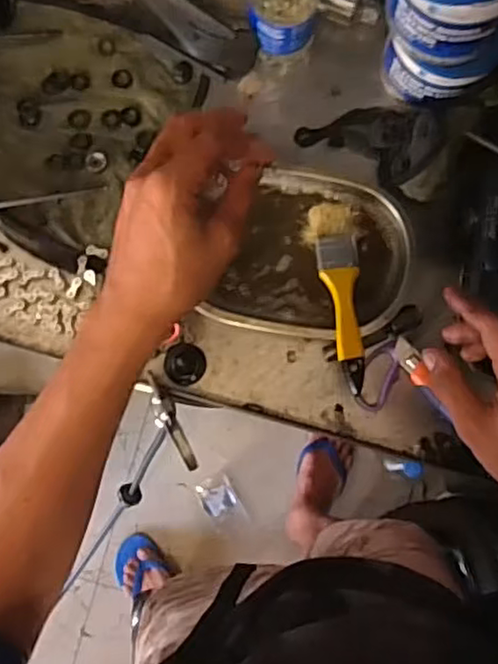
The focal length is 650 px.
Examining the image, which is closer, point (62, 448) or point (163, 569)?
point (62, 448)

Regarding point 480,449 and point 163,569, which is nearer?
point 480,449

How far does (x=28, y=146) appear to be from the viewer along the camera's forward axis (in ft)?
2.06

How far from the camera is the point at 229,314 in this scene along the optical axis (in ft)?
1.95

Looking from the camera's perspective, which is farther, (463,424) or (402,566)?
(402,566)

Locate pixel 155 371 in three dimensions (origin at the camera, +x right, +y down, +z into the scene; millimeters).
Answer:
(-85, 36, 603)

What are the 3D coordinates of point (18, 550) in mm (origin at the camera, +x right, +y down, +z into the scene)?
(-134, 127, 387)

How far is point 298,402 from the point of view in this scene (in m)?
0.60

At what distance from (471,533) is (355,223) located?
0.63 meters

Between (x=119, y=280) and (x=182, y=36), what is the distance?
324 millimetres

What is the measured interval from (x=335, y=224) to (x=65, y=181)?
0.26 metres

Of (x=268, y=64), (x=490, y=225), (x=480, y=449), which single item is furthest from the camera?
(x=268, y=64)

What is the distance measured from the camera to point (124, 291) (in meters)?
0.40

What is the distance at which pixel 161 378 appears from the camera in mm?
603

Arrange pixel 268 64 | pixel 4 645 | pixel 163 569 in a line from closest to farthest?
pixel 4 645
pixel 268 64
pixel 163 569

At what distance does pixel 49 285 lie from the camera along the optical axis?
609 mm

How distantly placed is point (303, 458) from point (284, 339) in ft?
2.66

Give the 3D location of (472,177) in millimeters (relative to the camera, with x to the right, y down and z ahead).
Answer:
(199, -137, 570)

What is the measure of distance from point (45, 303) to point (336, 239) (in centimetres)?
27.7

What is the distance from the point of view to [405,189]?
592 mm

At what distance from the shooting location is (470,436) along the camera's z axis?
1.452 ft

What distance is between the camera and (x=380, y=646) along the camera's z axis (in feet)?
1.34

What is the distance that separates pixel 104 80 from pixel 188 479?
1.00 metres
